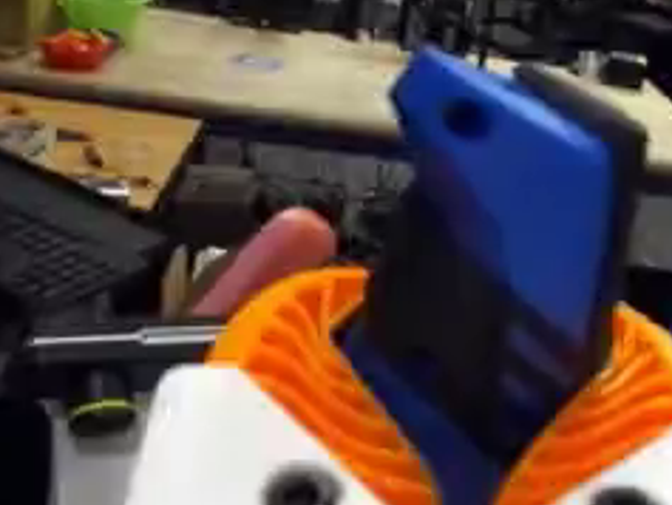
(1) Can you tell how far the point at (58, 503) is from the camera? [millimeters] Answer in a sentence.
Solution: The point at (58, 503) is at a depth of 313mm.
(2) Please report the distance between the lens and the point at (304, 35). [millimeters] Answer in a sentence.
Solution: Seen from the camera, the point at (304, 35) lies at a depth of 3173mm.
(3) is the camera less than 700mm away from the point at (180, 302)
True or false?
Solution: False.
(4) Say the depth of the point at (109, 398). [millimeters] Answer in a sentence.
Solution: The picture puts the point at (109, 398) at a depth of 311mm.
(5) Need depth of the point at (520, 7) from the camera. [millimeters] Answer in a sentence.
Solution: The distance between the camera and the point at (520, 7) comes out to 4319mm.
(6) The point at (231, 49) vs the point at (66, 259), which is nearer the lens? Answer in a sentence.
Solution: Looking at the point at (231, 49) and the point at (66, 259), what sits nearer the lens is the point at (66, 259).
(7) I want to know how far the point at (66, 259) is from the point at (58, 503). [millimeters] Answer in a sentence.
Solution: The point at (66, 259) and the point at (58, 503) are 816mm apart.
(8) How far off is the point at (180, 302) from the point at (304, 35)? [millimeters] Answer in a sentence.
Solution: As the crow flies, the point at (304, 35) to the point at (180, 302) is 2137mm.
